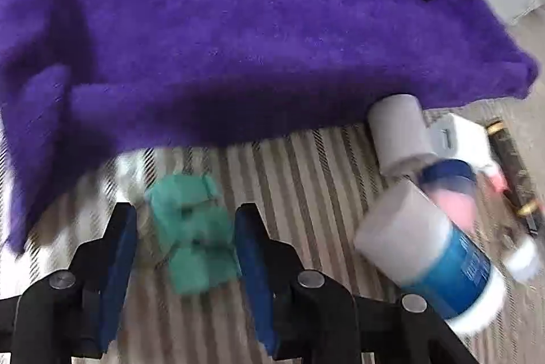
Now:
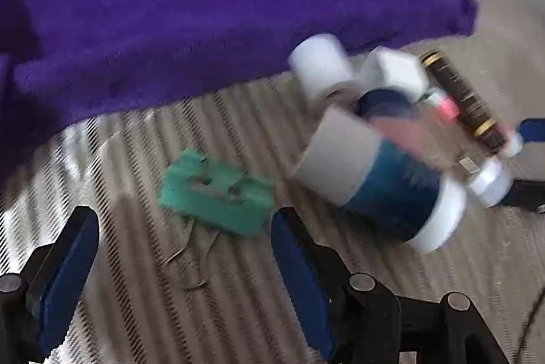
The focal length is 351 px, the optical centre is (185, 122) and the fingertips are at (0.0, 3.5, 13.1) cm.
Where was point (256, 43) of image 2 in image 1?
[333, 90]
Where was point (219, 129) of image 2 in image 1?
[286, 180]
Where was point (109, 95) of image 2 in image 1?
[172, 130]
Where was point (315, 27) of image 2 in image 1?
[389, 75]
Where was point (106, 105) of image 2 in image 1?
[167, 138]
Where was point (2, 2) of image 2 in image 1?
out of view
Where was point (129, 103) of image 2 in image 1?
[193, 139]
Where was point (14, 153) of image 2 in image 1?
[57, 181]
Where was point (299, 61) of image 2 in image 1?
[378, 121]
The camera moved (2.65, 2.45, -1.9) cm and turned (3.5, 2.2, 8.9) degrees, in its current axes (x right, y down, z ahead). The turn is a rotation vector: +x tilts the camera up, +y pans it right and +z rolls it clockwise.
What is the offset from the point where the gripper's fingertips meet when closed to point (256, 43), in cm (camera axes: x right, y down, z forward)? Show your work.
Same point in image 1: (333, 90)
Lens distortion: too large to triangulate
Depth by eye ~ 15.9 cm
Right of the camera = (x - centre x) * depth / focal length = (256 - 185) * 15.9 / 351 = 3.2 cm
Down from the camera = (y - centre y) * depth / focal length = (43 - 122) * 15.9 / 351 = -3.6 cm
From the fingertips = (right, down, depth) - fingertips = (3.2, -3.6, 15.9) - (0.0, 3.5, 13.1) = (3.2, -7.1, 2.8) cm
Between the fingers? no
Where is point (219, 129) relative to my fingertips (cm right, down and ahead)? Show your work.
Same point in image 1: (286, 180)
Lens distortion: small
Corrected for the turn = (286, 180) rotated by (-3.5, -2.2, -8.9) degrees = (282, 186)
Parallax in x = 282 - 219 = 63 px
Pixels from centre = 282 - 185 = 97 px
Depth = (focal length * move right - pixels from centre * move ahead) / parallax = (351 * 2.65 - 97 * (-1.9)) / 63 = (930.15 - (-184.3)) / 63 = 1114.45 / 63 = 17.7 cm
Right of the camera = (x - centre x) * depth / focal length = (219 - 185) * 17.7 / 351 = 1.7 cm
Down from the camera = (y - centre y) * depth / focal length = (129 - 122) * 17.7 / 351 = 0.4 cm
From the fingertips = (right, down, depth) - fingertips = (1.7, 0.4, 17.7) - (0.0, 3.5, 13.1) = (1.7, -3.1, 4.6) cm
Between the fingers? no
